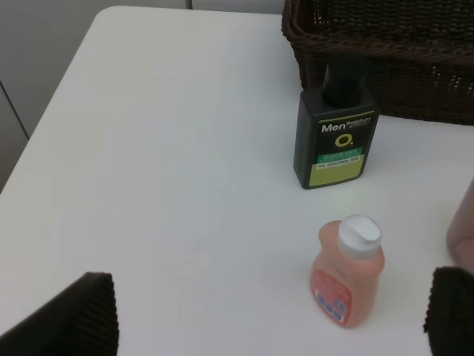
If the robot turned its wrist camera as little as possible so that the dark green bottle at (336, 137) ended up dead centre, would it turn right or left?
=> Right
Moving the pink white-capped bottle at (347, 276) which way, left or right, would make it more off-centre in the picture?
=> Right
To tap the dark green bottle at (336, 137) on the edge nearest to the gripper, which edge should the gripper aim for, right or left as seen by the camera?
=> Left
